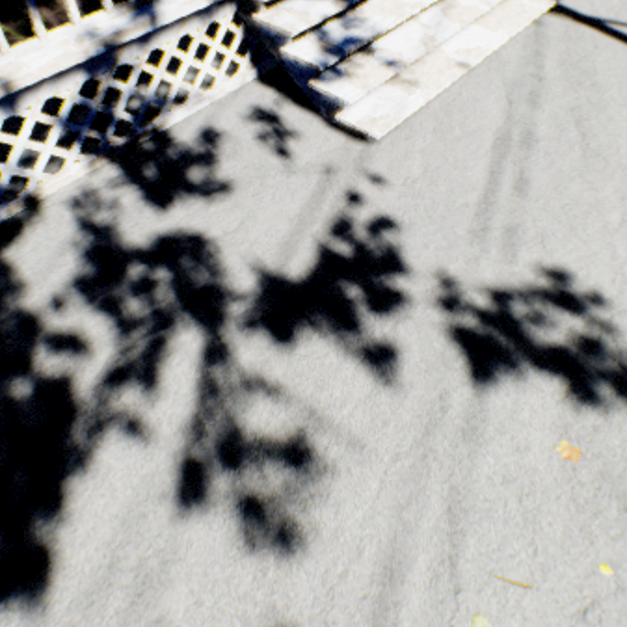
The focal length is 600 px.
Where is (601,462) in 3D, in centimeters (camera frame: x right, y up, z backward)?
(150, -75, -320)

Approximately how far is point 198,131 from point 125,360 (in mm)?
2264

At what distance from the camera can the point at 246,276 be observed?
4.03 metres

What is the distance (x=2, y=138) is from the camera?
160 inches

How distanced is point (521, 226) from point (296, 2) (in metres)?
2.71

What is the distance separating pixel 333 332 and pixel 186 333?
902 millimetres

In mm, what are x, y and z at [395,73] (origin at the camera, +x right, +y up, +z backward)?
(709, 2079, -4842)

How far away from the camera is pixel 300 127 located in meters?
5.00

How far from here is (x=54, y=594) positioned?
9.79ft

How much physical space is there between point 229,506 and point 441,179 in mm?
2795

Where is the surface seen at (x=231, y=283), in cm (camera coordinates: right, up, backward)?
(-53, 22, -400)

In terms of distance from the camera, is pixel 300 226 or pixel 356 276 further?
pixel 300 226

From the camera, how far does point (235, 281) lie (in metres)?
4.00

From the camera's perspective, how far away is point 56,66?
12.5 feet

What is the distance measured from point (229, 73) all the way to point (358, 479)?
4.08 metres

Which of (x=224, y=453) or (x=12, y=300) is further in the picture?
(x=12, y=300)

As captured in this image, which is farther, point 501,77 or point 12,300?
point 501,77

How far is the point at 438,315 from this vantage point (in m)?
3.78

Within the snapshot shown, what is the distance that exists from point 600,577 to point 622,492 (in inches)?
17.4

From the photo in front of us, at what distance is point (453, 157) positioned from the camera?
4694 millimetres

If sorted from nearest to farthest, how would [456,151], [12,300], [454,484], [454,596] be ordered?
[454,596] → [454,484] → [12,300] → [456,151]

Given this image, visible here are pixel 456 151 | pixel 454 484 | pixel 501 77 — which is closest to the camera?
pixel 454 484

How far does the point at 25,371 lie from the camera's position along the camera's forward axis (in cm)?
367
